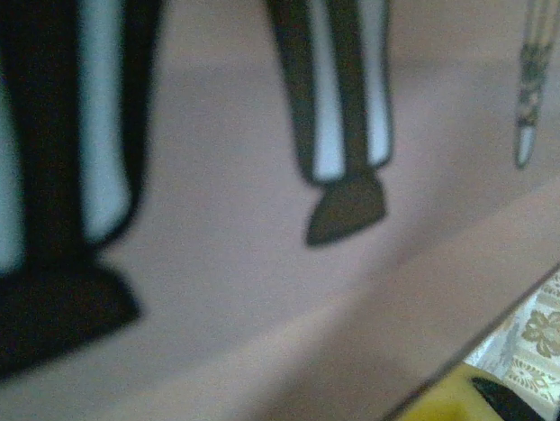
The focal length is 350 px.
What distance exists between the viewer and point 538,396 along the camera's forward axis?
0.49 metres

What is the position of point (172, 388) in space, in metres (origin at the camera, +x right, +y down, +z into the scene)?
(-0.011, 0.019, 0.037)

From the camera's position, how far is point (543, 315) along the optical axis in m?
0.51

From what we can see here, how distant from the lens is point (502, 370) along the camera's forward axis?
18.18 inches

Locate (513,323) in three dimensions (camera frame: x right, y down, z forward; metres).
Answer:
(0.295, 0.142, 0.434)

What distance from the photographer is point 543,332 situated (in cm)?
50.8

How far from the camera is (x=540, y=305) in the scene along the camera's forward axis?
0.52 meters

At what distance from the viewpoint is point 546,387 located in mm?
490

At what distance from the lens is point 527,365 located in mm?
510

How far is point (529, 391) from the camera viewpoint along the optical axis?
500 millimetres
